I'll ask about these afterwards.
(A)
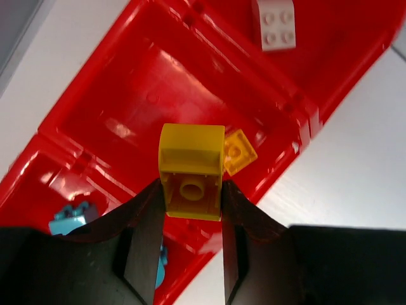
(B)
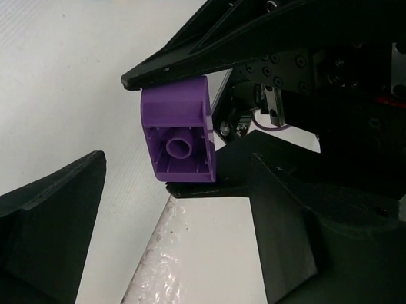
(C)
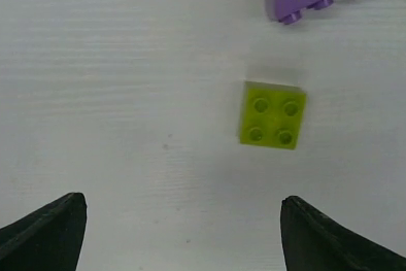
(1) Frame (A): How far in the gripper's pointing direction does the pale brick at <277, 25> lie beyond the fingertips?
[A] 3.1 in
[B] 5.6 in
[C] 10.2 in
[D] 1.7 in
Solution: B
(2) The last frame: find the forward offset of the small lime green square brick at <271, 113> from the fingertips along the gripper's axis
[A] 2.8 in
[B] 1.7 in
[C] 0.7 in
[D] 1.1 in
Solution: A
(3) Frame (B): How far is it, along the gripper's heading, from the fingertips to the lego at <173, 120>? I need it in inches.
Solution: 0.4 in
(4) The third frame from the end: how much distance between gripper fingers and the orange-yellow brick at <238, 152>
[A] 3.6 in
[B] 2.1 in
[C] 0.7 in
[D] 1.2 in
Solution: A
